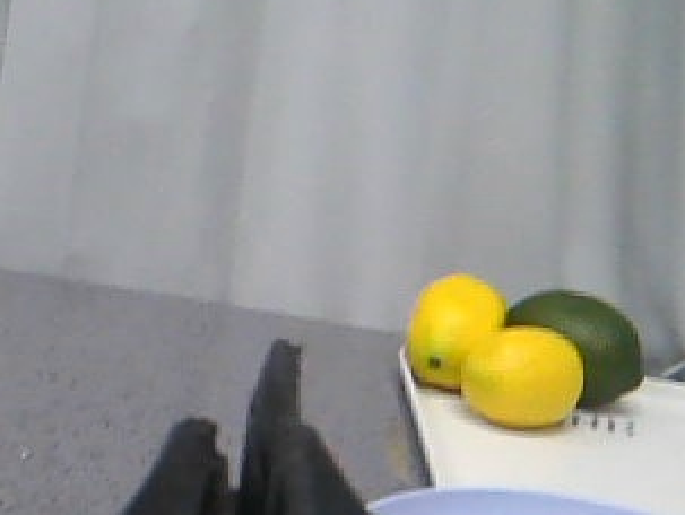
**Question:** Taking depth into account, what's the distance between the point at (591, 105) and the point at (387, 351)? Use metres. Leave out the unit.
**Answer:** 0.228

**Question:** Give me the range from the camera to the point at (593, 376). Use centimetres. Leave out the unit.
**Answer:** 68.9

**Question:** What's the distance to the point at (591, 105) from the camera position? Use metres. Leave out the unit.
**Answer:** 0.806

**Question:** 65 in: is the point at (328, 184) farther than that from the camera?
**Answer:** No.

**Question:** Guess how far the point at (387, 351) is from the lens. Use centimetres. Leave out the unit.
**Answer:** 77.8

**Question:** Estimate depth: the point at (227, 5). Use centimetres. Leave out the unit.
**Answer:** 78.0

